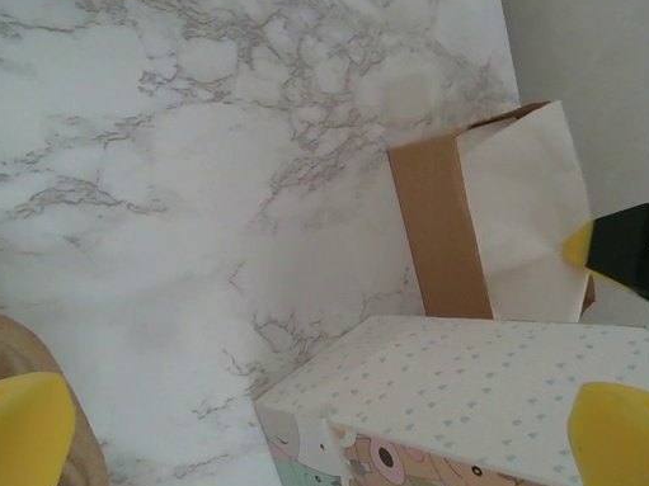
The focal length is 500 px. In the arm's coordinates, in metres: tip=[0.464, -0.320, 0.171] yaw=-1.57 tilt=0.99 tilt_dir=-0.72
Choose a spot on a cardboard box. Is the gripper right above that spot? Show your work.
Cardboard box: at (427, 169)
Going straight down, the gripper lands at: (57, 361)
Offset right in the image ≈ 0.219 m
Offset up in the image ≈ 0.126 m
Image right, in the arm's axes = (cos(yaw), sin(yaw)) = (cos(-1.57), sin(-1.57)) = (0.001, -1.000)
Image up, in the arm's axes = (-sin(yaw), cos(yaw)) = (1.000, 0.001)
Move = offset right · image right + offset up · image up = 0.219 · (0.001, -1.000) + 0.126 · (1.000, 0.001) = (0.126, -0.219) m
Target = tip + move = (0.464, -0.320) + (0.126, -0.219) = (0.590, -0.539) m
Length of the move = √(0.126² + (-0.219)²) = 0.253 m
Lined up (within 0.02 m)? 0.253 ≥ 0.02, so no
